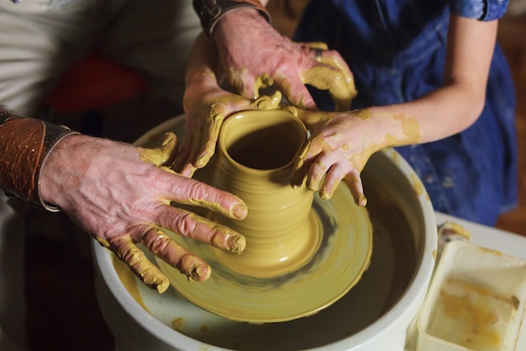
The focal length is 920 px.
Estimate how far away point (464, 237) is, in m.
1.085
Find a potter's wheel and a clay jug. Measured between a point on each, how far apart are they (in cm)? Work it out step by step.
Potter's wheel: at (292, 286), depth ~ 101.4 cm
Clay jug: at (266, 193), depth ~ 95.1 cm
Difference across the image ~ 10.8 cm
Depth difference = 101.4 - 95.1 = 6.3 cm
Distance = sqrt(difference across the image**2 + depth difference**2) = sqrt(10.8**2 + 6.3**2) = 12.5 cm
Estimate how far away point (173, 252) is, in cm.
89.3
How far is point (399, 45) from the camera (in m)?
1.241
